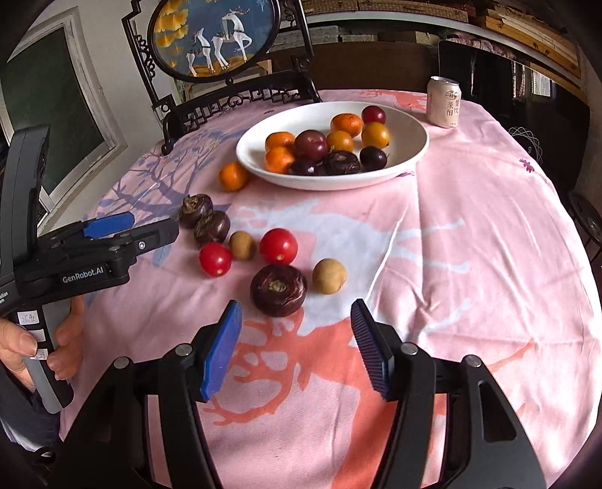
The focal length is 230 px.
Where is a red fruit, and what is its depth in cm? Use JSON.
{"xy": [278, 246], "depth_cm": 17.4}
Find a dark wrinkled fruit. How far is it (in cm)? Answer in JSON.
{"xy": [278, 287], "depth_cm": 15.7}
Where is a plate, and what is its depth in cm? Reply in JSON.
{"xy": [408, 146], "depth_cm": 25.2}
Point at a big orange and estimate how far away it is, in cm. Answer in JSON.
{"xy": [348, 123], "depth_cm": 27.5}
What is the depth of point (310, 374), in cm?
13.0
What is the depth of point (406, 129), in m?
0.274
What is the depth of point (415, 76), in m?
0.748
